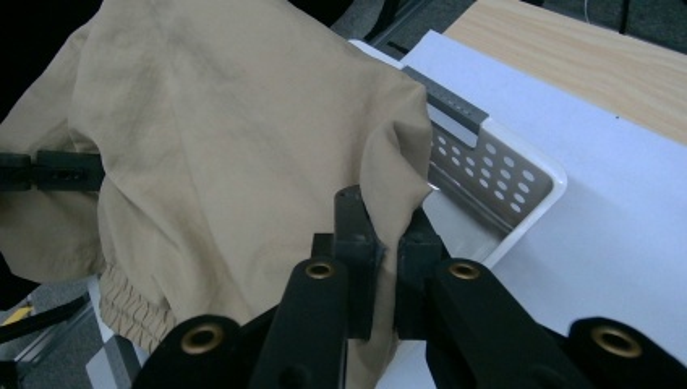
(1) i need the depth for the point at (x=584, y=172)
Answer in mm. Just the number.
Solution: 276
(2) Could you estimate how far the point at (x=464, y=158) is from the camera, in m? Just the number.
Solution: 0.268
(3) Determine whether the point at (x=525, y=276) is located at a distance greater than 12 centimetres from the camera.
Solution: yep
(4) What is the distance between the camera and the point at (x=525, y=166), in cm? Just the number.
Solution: 21.5
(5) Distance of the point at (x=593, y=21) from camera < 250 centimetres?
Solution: yep
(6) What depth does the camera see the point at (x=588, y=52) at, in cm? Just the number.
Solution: 33.9
